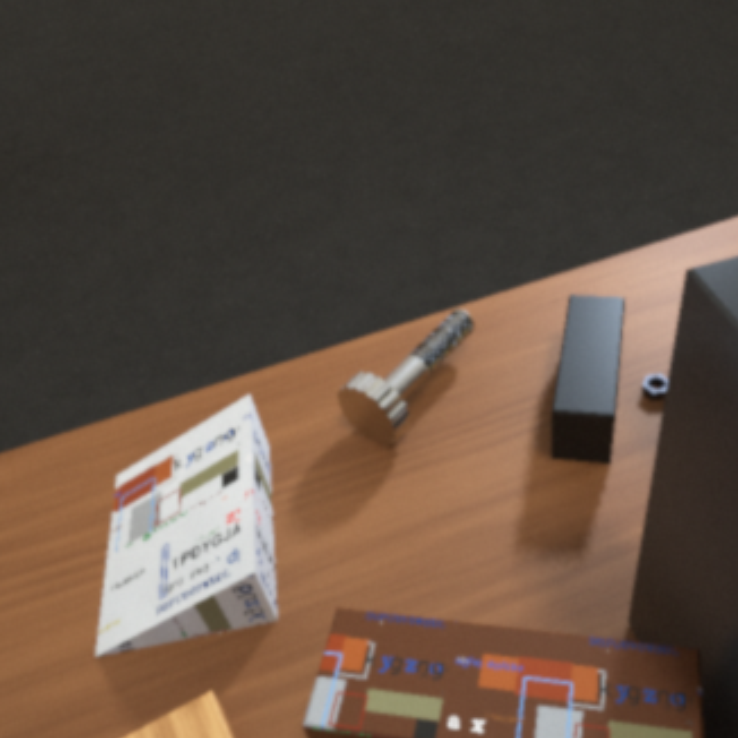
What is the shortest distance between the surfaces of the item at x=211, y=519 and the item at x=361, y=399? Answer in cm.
3.1

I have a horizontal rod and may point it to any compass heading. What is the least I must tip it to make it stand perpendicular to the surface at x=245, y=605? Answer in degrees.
0

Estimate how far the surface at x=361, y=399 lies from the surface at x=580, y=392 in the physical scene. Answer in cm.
8.0

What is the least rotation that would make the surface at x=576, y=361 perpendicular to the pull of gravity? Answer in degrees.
0

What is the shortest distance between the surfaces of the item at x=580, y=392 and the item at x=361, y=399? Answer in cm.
3.8

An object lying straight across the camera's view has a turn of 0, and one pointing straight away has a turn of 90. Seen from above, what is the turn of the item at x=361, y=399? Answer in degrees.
50

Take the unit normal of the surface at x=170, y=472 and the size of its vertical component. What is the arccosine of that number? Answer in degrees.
26

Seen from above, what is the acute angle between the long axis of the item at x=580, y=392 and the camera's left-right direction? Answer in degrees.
75

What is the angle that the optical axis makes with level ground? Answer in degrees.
42

